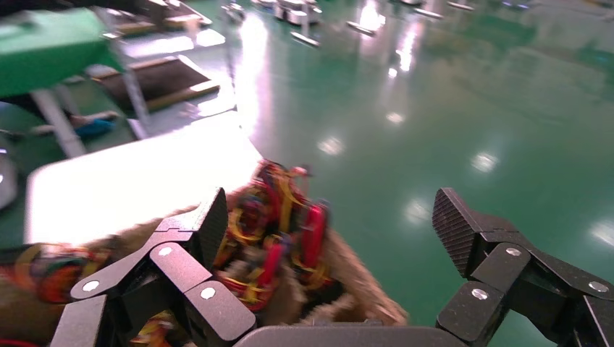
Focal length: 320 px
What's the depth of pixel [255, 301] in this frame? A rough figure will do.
36 cm
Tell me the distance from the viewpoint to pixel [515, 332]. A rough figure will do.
114 cm
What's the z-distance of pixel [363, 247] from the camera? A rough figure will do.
141 cm
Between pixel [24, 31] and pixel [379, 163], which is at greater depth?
pixel [379, 163]
